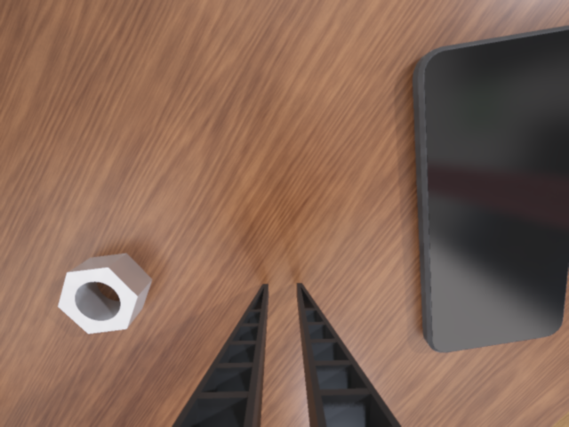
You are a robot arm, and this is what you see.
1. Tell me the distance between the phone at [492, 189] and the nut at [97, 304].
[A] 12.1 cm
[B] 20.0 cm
B
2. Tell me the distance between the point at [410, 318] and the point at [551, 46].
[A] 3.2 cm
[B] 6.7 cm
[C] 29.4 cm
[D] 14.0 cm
D
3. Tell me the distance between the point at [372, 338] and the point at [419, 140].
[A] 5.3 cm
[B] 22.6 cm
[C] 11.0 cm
C
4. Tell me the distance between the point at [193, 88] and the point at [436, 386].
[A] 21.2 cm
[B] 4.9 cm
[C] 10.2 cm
A
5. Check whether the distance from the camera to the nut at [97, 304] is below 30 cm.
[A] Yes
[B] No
A
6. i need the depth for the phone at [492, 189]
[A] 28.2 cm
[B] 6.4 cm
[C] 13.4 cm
C
